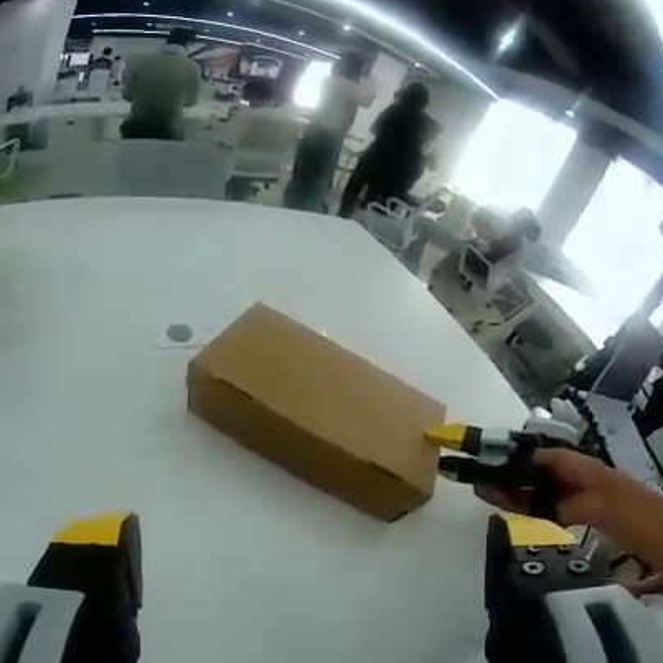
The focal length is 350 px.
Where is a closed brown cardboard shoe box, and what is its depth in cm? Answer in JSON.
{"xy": [314, 404], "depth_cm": 37.7}
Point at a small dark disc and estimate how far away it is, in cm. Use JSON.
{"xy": [178, 333], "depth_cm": 50.8}
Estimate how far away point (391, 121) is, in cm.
243.7
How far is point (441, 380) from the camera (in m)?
0.657
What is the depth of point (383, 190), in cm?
286.7
